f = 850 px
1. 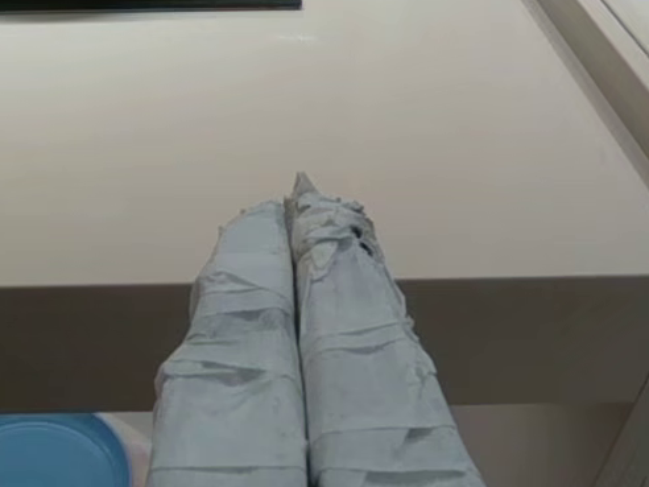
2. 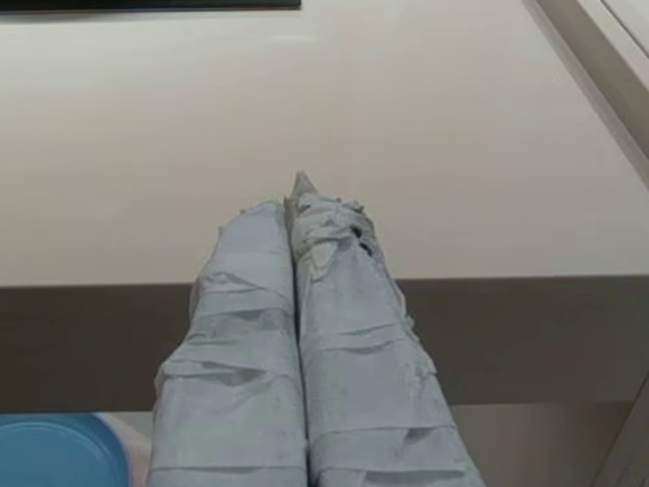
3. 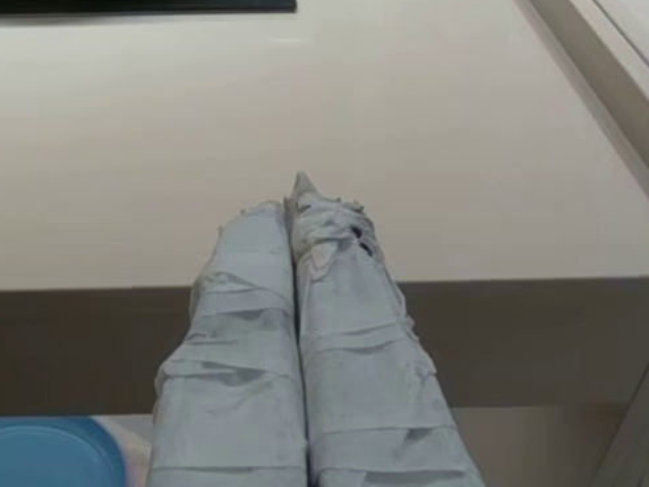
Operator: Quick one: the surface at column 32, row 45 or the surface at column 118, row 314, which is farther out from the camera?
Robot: surface at column 32, row 45
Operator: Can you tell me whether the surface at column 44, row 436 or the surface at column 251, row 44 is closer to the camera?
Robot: surface at column 251, row 44
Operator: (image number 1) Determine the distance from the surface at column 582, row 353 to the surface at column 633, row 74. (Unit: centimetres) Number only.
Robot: 15.7
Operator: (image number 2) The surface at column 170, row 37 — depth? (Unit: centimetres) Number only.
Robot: 53.0
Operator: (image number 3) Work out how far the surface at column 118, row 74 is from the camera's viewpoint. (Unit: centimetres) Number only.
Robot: 49.4
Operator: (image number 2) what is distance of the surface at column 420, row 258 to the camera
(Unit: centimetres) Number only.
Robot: 38.5
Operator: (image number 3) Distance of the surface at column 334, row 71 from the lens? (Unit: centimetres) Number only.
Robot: 51.1
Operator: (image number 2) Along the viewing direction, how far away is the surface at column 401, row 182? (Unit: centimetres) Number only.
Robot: 42.7
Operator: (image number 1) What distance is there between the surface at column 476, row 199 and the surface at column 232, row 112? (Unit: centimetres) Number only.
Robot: 14.1
